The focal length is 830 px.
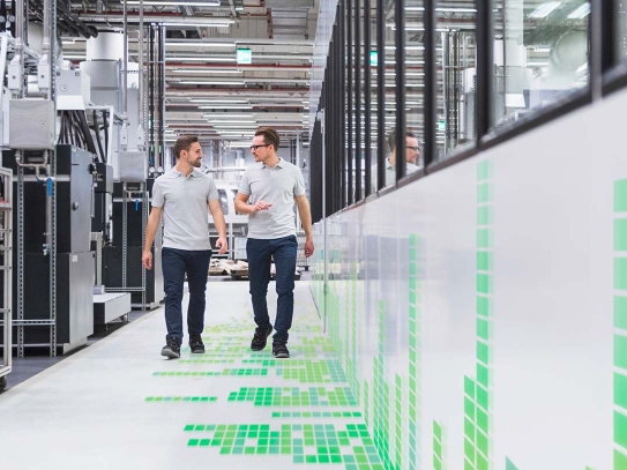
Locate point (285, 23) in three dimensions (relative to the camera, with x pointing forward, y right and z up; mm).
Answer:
(12968, -429, 3301)

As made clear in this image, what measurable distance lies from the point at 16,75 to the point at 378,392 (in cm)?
376

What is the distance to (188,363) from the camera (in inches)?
221

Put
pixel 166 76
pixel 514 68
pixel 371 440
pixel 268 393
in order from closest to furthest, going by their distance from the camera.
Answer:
1. pixel 514 68
2. pixel 371 440
3. pixel 268 393
4. pixel 166 76

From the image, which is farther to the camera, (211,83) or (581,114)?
(211,83)

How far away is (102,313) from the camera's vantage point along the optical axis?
282 inches

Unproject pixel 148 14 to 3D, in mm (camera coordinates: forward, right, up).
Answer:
(11822, -2332, 3121)

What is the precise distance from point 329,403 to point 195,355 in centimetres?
194

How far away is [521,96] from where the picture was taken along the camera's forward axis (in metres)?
1.63

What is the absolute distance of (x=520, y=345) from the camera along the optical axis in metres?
1.27

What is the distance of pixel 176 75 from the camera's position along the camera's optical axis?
51.1 feet

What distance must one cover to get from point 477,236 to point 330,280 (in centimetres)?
475

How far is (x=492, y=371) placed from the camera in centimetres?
143

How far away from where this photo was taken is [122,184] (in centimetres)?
917

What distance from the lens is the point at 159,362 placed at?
18.7 feet

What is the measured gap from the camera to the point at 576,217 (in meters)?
1.02

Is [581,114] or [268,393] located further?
[268,393]

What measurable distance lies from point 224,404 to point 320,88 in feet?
17.3

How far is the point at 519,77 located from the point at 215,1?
9.74 meters

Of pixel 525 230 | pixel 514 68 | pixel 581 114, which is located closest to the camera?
pixel 581 114

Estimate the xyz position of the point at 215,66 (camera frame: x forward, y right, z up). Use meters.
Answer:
(14.62, -1.72, 2.96)

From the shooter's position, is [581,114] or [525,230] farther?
[525,230]

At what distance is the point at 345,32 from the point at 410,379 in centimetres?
322
